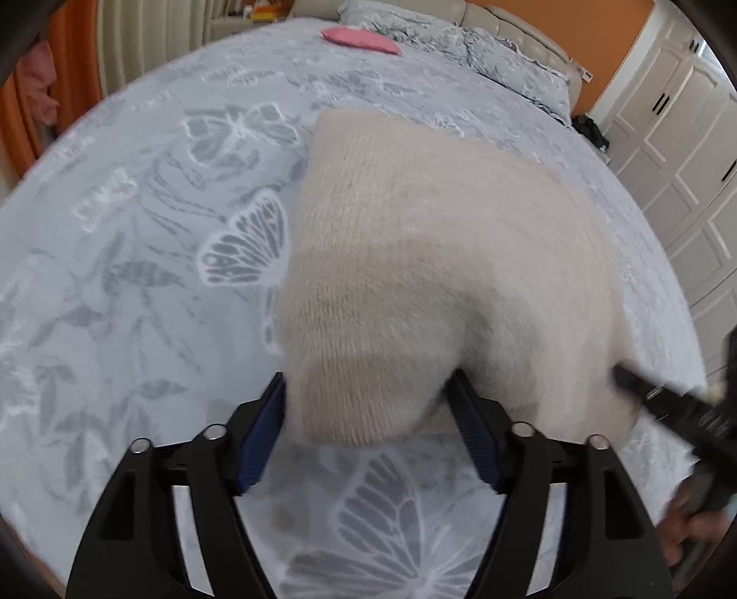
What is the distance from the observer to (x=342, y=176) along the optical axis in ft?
0.344

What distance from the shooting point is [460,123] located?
38.7cm

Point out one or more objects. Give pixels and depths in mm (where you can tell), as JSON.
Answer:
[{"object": "bed", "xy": [138, 285], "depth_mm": 131}, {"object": "cream knit sweater", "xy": [442, 258], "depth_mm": 90}, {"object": "pink cloth", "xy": [359, 39]}, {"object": "pillows", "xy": [470, 39]}]

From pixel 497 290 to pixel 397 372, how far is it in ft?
0.153

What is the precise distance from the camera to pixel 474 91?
2.003 feet

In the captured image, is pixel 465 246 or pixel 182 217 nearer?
pixel 465 246

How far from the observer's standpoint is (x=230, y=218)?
17.2 centimetres

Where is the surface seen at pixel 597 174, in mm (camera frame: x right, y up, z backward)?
(791, 432, -664)

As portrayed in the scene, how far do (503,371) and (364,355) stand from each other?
0.173 feet

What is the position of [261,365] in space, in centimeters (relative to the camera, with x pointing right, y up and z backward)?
(-5.4, -3.3, -13.5)

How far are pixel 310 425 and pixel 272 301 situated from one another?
0.087m

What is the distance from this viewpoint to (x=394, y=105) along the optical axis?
0.349 metres

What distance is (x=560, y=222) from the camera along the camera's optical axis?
152 millimetres

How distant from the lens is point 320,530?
4.00 inches

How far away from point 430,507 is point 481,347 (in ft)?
0.325

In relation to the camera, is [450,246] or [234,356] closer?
[450,246]

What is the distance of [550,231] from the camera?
140mm

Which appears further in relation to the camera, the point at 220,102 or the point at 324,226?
the point at 220,102
